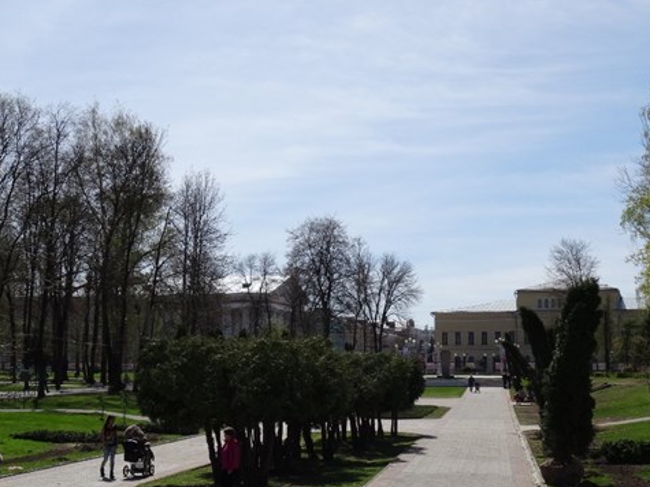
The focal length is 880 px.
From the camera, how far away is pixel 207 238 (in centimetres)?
5845

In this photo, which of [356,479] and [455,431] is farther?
[455,431]

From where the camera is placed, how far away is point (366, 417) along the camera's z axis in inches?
1272

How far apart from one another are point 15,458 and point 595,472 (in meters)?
16.2

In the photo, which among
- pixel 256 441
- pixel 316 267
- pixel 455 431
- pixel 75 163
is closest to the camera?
pixel 256 441

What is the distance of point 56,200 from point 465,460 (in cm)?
3395

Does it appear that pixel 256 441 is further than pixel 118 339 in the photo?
No

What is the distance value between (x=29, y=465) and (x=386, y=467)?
10.1 metres

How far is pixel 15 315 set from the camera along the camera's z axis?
216ft

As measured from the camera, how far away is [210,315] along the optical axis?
188ft

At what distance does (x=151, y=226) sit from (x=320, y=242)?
58.0 ft

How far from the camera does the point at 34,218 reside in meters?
50.7

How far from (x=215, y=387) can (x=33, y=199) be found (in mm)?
34942

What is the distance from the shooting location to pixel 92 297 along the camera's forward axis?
68.9 meters

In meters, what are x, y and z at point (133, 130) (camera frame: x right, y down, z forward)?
(-11.83, -6.96, 54.28)

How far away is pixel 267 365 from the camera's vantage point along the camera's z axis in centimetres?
1972

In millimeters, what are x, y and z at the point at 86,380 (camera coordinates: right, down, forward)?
(-18768, 10839, 68729)

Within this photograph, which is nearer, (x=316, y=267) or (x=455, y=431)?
(x=455, y=431)

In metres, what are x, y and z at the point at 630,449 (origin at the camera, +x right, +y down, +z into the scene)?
(8.74, 5.90, 25.08)

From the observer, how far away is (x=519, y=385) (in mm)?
55778

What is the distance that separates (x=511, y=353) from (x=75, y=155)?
2810 cm

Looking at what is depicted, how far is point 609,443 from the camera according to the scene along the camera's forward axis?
25.9 meters

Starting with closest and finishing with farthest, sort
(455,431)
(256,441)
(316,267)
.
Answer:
1. (256,441)
2. (455,431)
3. (316,267)
